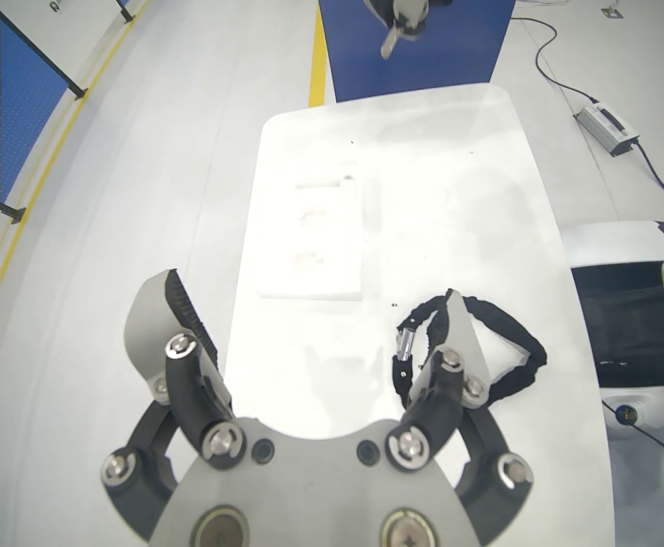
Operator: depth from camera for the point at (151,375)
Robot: 81mm, roughly.
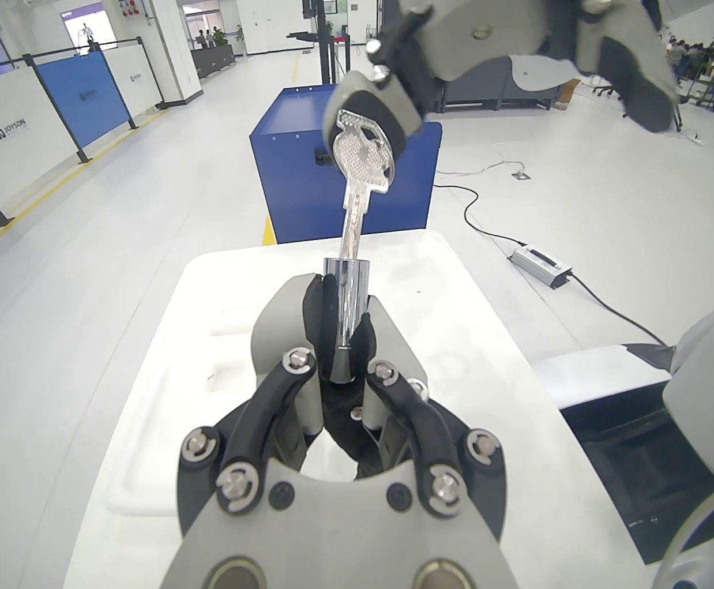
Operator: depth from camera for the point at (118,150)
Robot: 3362mm, roughly.
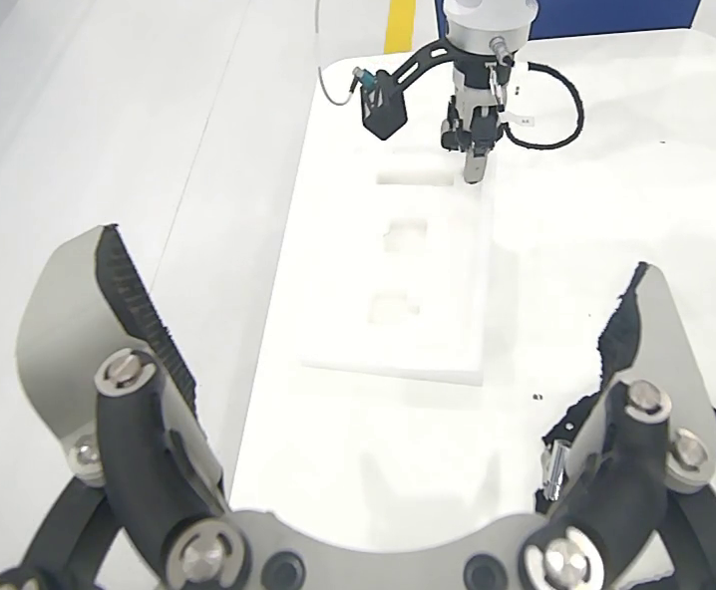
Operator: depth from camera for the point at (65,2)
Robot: 2262mm, roughly.
